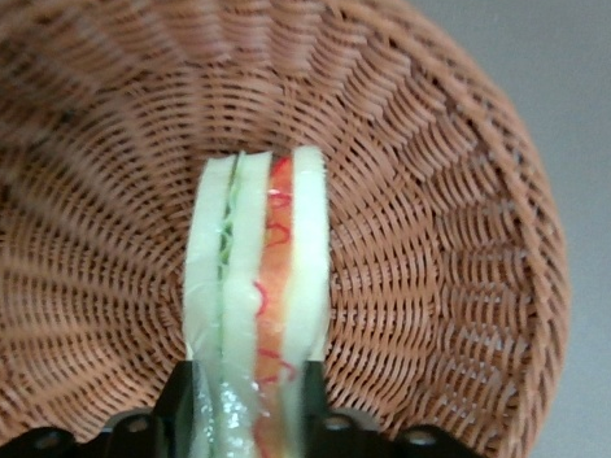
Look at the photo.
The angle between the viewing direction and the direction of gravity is 9°.
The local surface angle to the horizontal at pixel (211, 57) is 57°.
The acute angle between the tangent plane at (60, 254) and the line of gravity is 85°.
